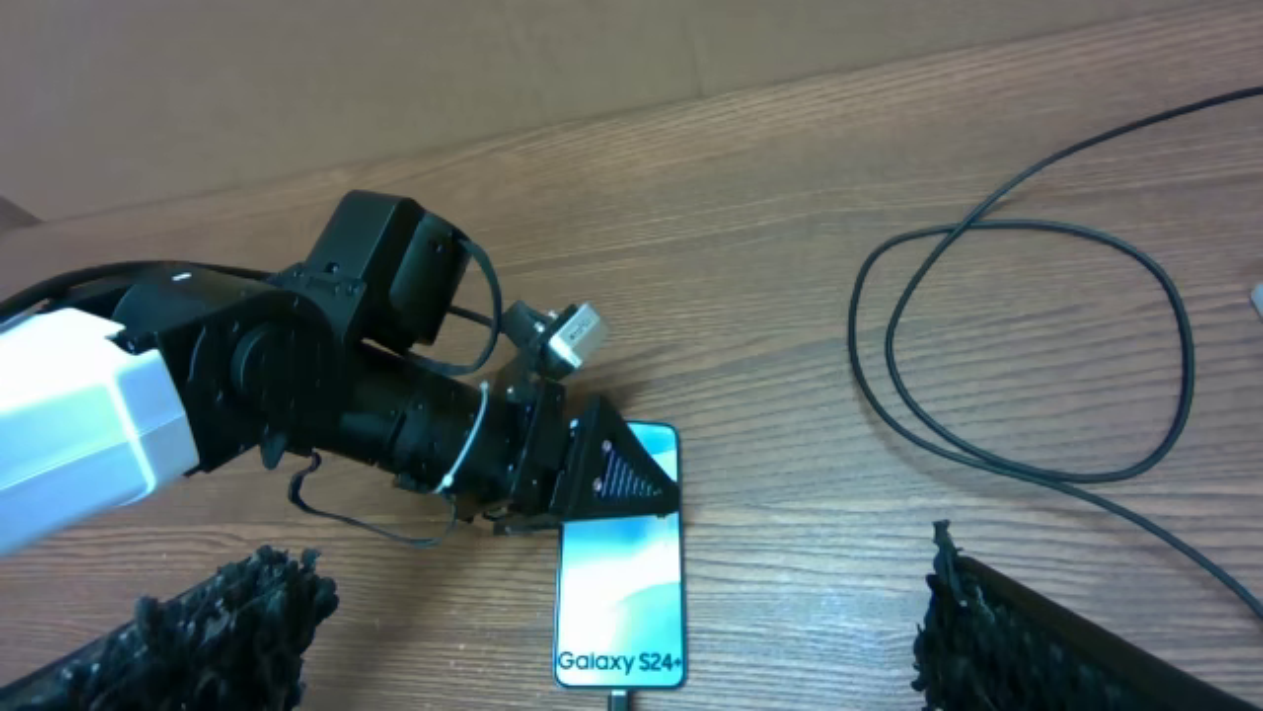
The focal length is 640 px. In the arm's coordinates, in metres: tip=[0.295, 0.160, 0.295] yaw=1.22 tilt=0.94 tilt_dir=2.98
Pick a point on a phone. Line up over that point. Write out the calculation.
Phone: pixel (620, 650)
Going straight down, the gripper lands at: (763, 665)
Error right in the image ≈ -0.082 m
Error up in the image ≈ 0.007 m
Image right, in the arm's axes = (cos(yaw), sin(yaw)) = (cos(1.22), sin(1.22)) = (0.344, 0.939)
Image up, in the arm's axes = (-sin(yaw), cos(yaw)) = (-0.939, 0.344)
Move = error right × image right + error up × image up = -0.082 × (0.344, 0.939) + 0.007 × (-0.939, 0.344) = (-0.035, -0.075) m
New position = tip + move = (0.295, 0.160) + (-0.035, -0.075) = (0.260, 0.085) m
Distance to move = √((-0.035)² + (-0.075)²) = 0.083 m
Already lined up (within 0.02 m)? 0.083 ≥ 0.02, so no
